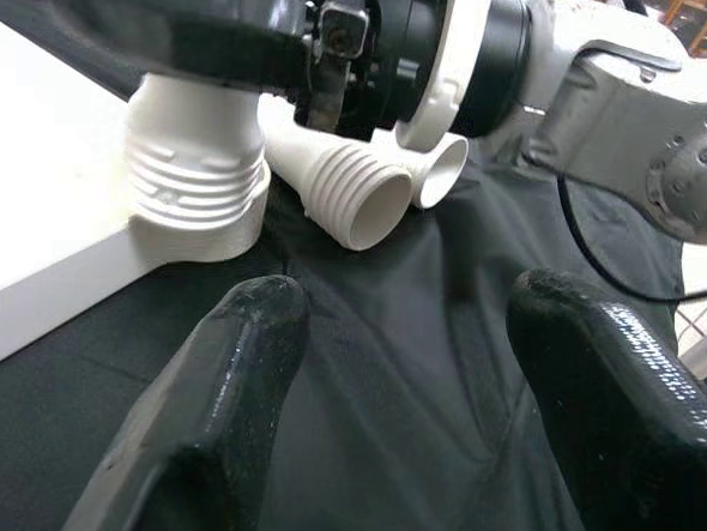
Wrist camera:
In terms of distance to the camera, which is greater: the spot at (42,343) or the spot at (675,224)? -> The spot at (42,343)
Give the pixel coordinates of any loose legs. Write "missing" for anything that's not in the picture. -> (346,188)
